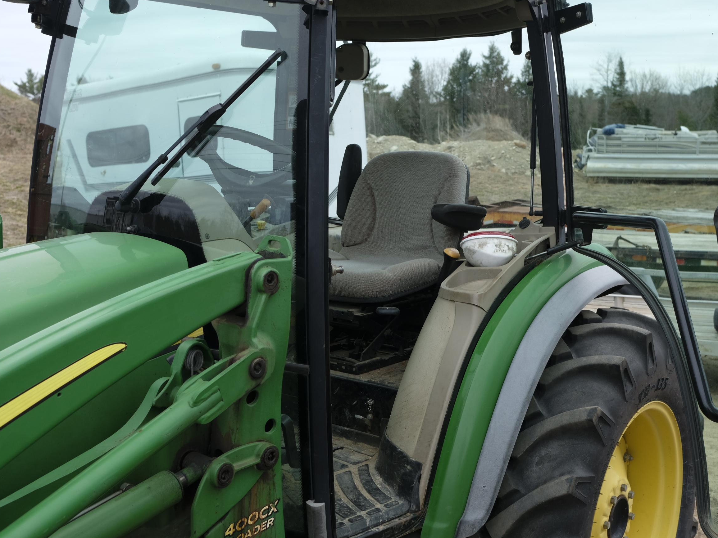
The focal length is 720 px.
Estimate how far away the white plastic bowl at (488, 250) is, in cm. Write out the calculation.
Opposite edges: (460, 246), (517, 246)
Physical size ≈ 19.9 cm
Size in pixels = 517 - 460 = 57 px
Distance from the camera = focal length × physical size / size in pixels = 720 × 19.9 / 57 = 251.4 cm
